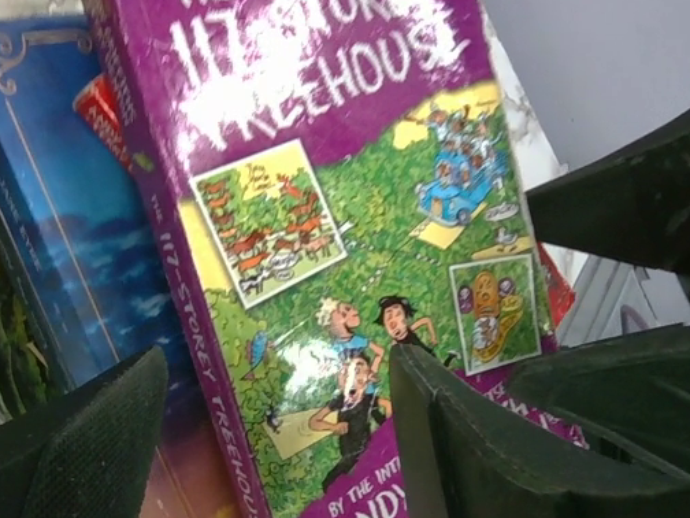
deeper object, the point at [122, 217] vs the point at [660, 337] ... the point at [122, 217]
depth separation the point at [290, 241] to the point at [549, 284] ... 10.5 centimetres
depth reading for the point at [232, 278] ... 15.8 centimetres
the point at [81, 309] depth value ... 16.8 centimetres
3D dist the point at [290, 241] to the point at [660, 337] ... 10.1 centimetres
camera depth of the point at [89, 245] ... 17.3 centimetres
